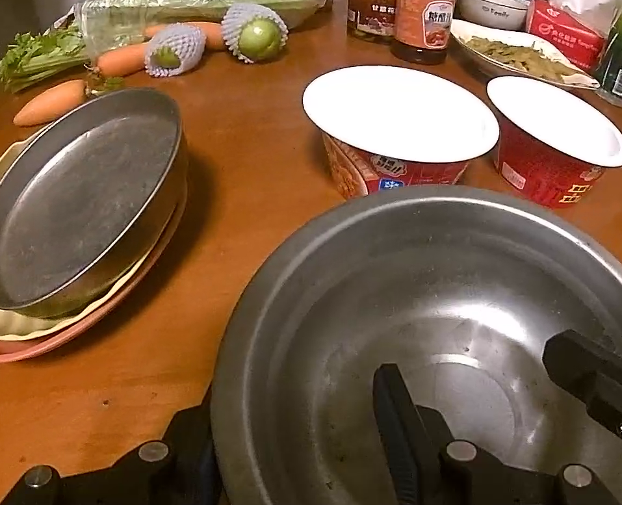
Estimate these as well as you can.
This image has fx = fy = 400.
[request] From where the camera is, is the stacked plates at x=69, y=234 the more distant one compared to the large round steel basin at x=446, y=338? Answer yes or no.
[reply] Yes
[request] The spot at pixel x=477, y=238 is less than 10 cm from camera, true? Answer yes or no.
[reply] No
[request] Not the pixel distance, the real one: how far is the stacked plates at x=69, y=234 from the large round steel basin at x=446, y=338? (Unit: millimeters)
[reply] 182 mm
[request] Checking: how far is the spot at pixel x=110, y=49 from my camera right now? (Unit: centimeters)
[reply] 36.5 cm
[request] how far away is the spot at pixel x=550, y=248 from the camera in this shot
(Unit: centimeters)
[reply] 12.9 cm
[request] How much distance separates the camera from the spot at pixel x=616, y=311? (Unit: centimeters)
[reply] 11.2 cm
